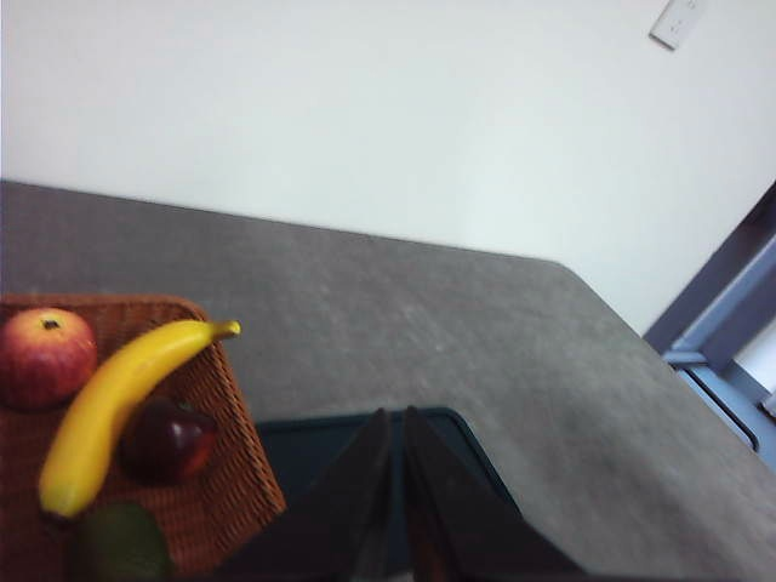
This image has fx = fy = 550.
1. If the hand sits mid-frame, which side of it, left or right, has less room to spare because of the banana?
left
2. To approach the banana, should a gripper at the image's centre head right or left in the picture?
left
